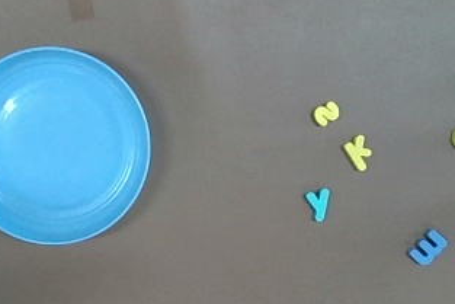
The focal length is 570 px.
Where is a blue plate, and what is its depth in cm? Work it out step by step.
Location: (51, 130)
Edge pixels: (51, 47), (51, 243)
Size in the image = 243 − 47 = 196 px
Physical size ≈ 19.9 cm
Depth = focal length × physical size ÷ size in the image = 570 × 19.9 ÷ 196 = 57.9 cm
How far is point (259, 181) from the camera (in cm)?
58.8
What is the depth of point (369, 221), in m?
0.591
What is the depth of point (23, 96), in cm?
57.4
